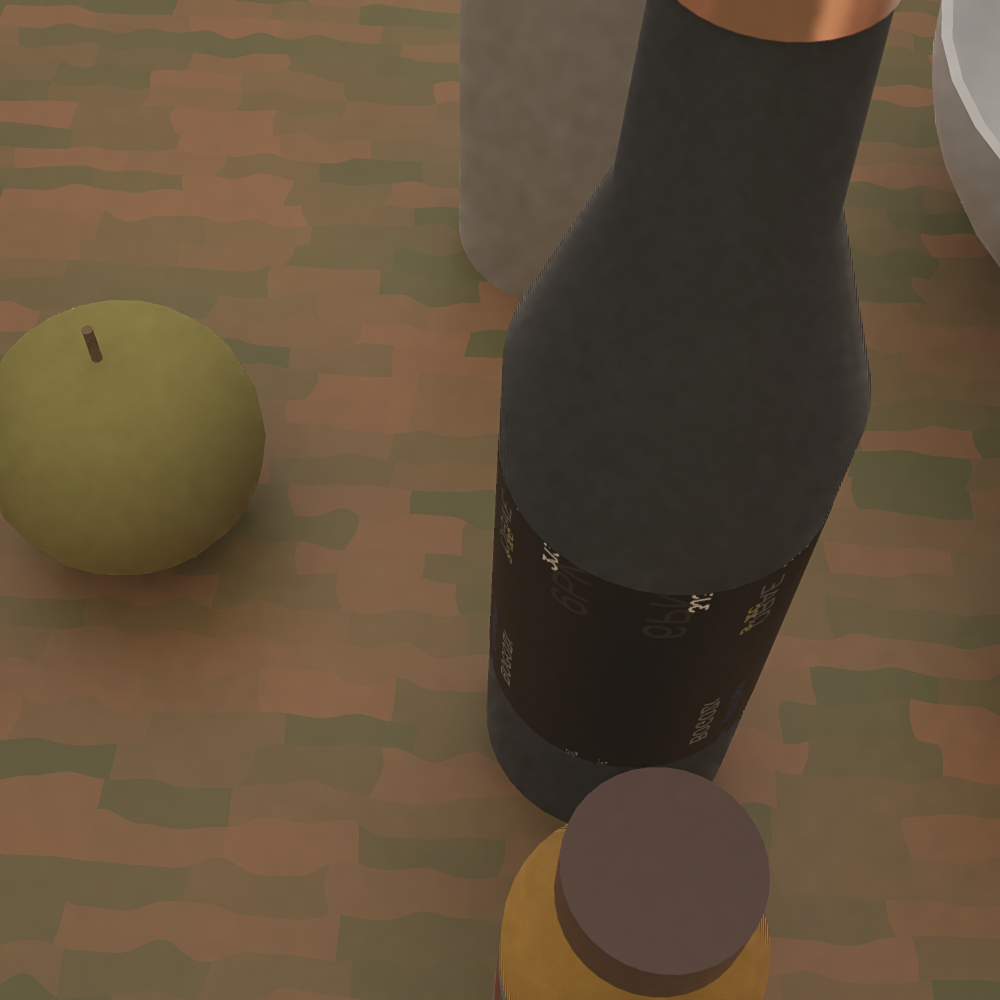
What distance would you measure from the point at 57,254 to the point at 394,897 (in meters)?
0.223

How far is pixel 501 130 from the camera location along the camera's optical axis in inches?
14.26

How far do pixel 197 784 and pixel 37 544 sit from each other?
6.9cm

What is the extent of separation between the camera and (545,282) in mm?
210

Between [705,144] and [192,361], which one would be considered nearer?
[705,144]

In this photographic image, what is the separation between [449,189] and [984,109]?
168mm

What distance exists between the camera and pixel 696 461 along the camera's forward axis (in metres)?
0.200

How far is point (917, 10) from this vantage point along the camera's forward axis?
0.490 metres

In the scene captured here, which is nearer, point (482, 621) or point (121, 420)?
point (121, 420)

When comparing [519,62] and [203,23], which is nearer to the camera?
[519,62]

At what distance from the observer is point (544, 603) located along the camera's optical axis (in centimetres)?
24.7

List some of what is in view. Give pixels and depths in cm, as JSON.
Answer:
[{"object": "bottle", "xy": [641, 898], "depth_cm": 19.3}]

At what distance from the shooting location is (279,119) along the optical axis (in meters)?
0.451

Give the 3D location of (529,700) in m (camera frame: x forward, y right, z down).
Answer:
(0.284, 0.006, 0.041)

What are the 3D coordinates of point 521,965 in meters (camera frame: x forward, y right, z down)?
(0.218, 0.003, 0.074)

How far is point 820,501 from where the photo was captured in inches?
8.56

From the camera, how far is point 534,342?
0.211m

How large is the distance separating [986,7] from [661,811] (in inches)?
12.60
